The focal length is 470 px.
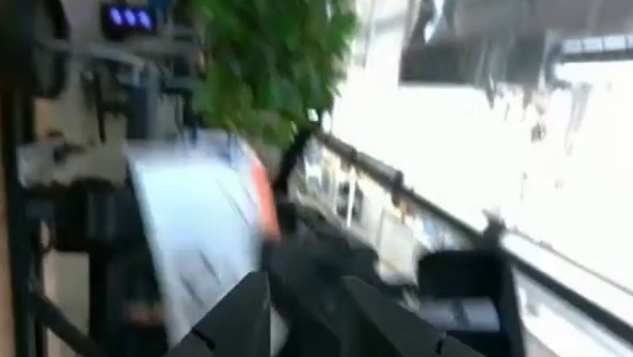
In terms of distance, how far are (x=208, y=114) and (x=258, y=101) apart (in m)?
0.074

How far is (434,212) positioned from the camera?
143.27 inches

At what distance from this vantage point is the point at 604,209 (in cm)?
249.4

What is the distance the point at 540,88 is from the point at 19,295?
308.0cm

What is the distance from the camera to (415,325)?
0.080 meters

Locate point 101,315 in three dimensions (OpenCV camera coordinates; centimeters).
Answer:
(-47.8, 30.2, 98.1)

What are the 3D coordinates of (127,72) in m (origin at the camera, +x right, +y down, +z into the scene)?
(-0.409, -0.230, 0.995)

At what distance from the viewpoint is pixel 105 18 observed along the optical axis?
357.2 centimetres

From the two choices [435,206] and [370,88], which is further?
[370,88]

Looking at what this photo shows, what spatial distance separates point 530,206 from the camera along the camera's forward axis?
2.913m

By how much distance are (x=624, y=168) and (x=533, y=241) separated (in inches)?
23.29

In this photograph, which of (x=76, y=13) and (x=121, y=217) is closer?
(x=121, y=217)

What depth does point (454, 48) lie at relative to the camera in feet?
12.747

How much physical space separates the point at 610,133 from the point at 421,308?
109.14 inches

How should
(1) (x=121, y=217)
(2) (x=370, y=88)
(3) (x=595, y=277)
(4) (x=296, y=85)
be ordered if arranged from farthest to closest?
(2) (x=370, y=88)
(3) (x=595, y=277)
(1) (x=121, y=217)
(4) (x=296, y=85)

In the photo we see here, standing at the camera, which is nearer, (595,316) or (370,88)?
(595,316)

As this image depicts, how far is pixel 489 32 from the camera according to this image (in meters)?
3.573

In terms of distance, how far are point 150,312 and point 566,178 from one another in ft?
9.492

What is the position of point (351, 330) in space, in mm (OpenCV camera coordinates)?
(7, 30, 92)

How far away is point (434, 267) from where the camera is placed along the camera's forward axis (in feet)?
0.709

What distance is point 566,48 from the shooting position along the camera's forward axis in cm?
292.4

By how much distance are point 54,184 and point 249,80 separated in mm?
354

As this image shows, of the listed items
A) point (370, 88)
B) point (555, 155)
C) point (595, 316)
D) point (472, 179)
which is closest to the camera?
point (595, 316)
